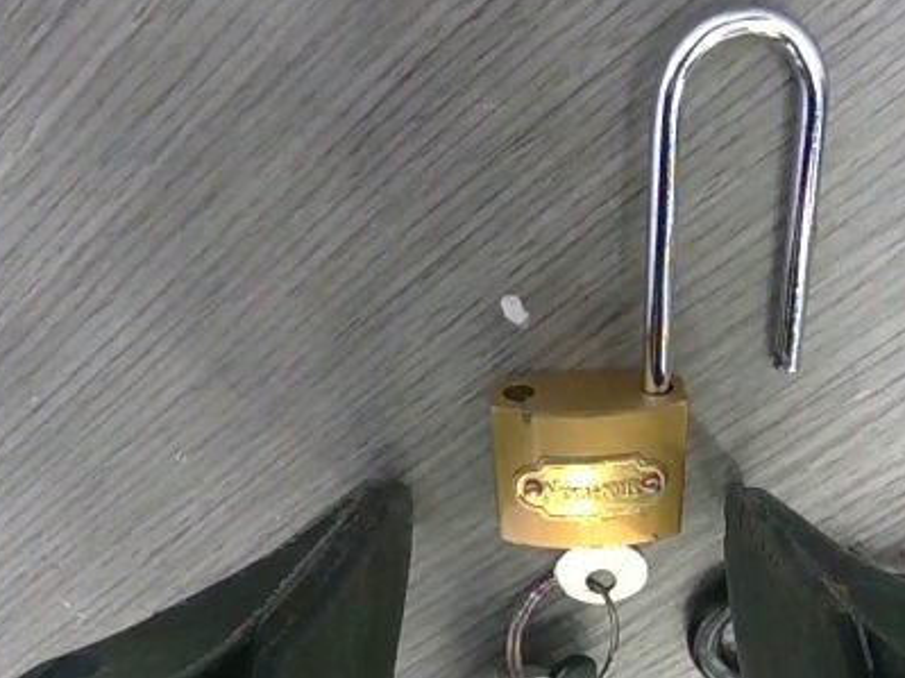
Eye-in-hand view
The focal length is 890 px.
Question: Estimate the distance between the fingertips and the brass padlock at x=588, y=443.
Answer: ~2.1 centimeters

